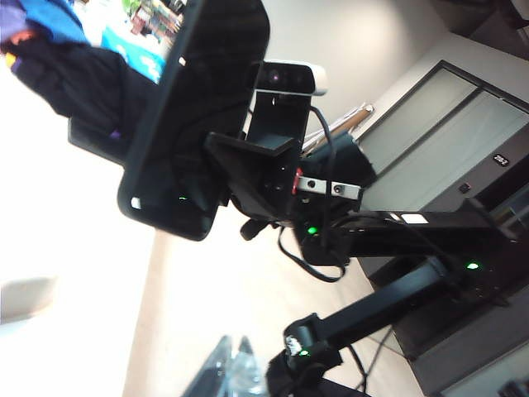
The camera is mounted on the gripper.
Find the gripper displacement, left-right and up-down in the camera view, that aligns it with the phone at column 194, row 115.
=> left by 1.5in and up by 0.6in
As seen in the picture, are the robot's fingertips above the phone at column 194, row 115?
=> no
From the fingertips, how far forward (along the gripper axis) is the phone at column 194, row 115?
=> 6.0in
